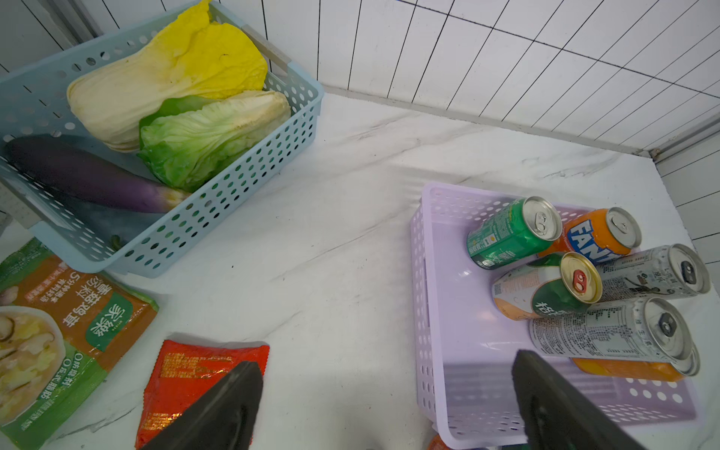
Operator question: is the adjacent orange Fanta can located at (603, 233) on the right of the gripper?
yep
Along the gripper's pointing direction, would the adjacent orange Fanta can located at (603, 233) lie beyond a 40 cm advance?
nope
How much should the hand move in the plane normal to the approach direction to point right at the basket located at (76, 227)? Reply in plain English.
To line the gripper up with the basket located at (76, 227) in its own frame, it should move 28.6 cm to the left and 2.4 cm down.
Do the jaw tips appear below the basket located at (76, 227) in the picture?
Yep.
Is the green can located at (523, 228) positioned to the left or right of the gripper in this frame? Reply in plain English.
right
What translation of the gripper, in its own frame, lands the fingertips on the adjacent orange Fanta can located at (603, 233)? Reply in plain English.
Using the gripper's own axes, the move from the fingertips to the adjacent orange Fanta can located at (603, 233) is 28.6 cm to the right, 6.1 cm down and 21.2 cm forward.
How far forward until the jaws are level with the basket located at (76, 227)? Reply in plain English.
15.5 cm or so.
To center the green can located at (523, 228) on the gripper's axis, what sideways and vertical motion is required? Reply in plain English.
In the gripper's own frame, pointing the fingers straight at the green can located at (523, 228) calls for a shift of 17.0 cm to the right and 4.4 cm down.
